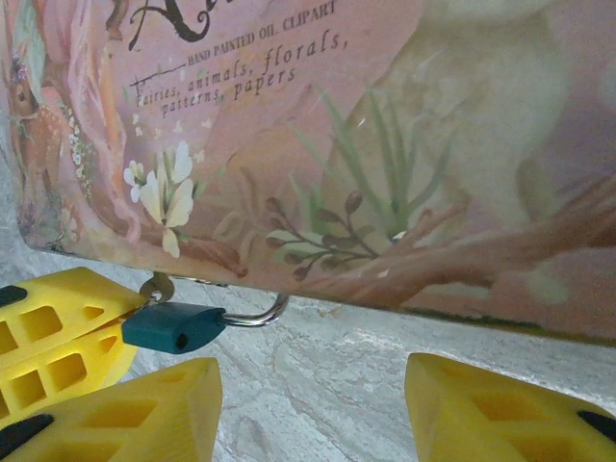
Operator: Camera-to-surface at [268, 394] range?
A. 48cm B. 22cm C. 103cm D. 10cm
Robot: B. 22cm
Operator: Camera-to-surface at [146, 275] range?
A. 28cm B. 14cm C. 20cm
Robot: A. 28cm
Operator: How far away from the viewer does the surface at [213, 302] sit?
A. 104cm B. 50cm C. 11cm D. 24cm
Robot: D. 24cm
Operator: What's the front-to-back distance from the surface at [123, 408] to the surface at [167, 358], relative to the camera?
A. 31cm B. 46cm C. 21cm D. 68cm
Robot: C. 21cm
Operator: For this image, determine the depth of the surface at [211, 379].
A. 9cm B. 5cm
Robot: A. 9cm
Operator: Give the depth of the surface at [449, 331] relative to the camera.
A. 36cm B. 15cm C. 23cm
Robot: B. 15cm
